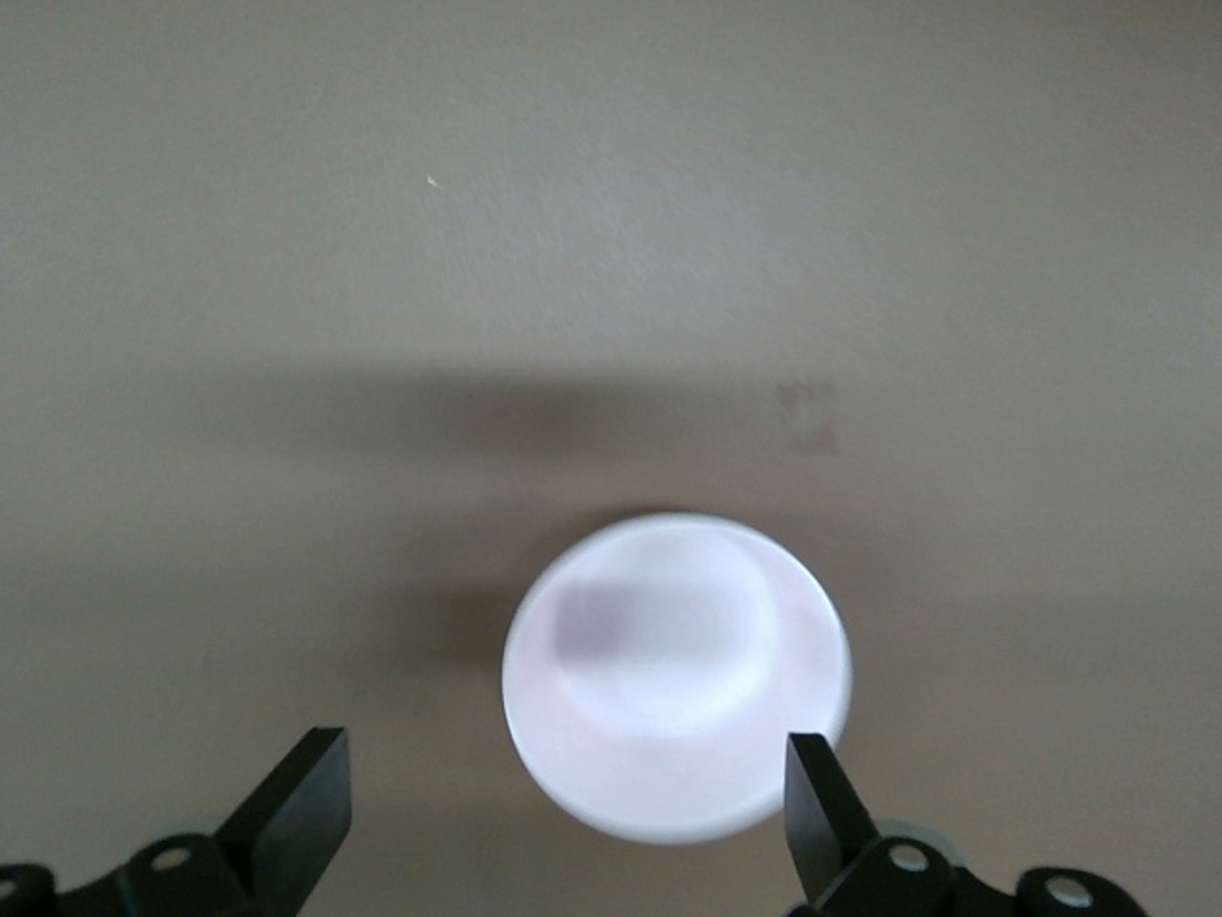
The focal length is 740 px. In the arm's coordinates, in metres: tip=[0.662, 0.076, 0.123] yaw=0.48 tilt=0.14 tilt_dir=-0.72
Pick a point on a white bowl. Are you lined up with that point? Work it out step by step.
White bowl: pixel (676, 644)
Spot straight below the gripper: (572, 560)
Gap right in the picture ≈ 0.040 m
Gap up in the picture ≈ -0.041 m
Picture right, in the arm's axes = (cos(yaw), sin(yaw)) = (cos(0.48), sin(0.48)) = (0.887, 0.462)
Picture up, in the arm's axes = (-sin(yaw), cos(yaw)) = (-0.462, 0.887)
Move = gap right × picture right + gap up × picture up = 0.040 × (0.887, 0.462) + (-0.041) × (-0.462, 0.887) = (0.054, -0.018) m
Target = tip + move = (0.662, 0.076) + (0.054, -0.018) = (0.716, 0.058) m
Length of the move = √(0.054² + (-0.018)²) = 0.057 m
Lined up (within 0.02 m)? 0.057 ≥ 0.02, so no
